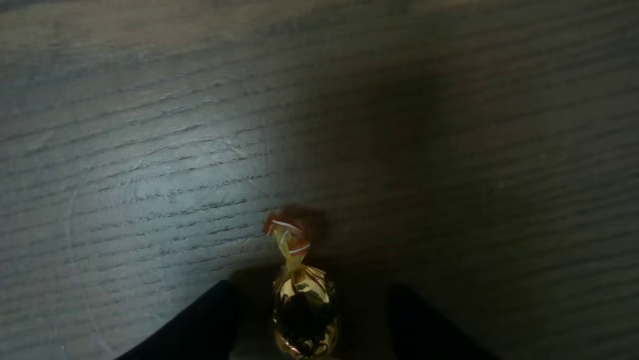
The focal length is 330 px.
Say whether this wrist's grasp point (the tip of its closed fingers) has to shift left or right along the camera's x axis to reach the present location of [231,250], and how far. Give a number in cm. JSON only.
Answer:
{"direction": "left", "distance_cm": 2.6}

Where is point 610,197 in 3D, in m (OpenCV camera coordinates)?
(0.095, 0.005, 0.105)

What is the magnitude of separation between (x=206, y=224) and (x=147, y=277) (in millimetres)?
24

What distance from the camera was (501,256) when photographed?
0.103 metres

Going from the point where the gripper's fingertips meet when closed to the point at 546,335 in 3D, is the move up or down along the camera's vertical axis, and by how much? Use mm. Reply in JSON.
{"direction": "down", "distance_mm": 19}

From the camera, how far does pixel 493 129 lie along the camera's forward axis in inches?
3.99

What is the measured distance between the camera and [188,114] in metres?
0.095

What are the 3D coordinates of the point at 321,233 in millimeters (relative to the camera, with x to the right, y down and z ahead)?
(1, 15, 99)

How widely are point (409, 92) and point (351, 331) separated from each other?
0.069 m

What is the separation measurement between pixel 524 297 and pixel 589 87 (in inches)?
2.75

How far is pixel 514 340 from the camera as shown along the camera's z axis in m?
0.105

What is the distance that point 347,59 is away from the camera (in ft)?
0.319

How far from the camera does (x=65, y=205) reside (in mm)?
94

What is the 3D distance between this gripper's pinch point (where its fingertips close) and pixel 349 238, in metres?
0.017

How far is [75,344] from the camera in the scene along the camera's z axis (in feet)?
0.316

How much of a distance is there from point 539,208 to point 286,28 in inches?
3.80

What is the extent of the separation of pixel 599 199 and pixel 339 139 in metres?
0.086

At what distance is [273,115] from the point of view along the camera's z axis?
0.317ft

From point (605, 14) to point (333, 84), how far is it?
0.289 feet

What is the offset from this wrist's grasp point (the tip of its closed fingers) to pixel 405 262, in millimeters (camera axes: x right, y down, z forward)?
(27, -6, 2)

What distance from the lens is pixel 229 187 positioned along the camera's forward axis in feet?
0.318

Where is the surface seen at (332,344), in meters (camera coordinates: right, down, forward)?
(0.004, 0.043, 0.087)
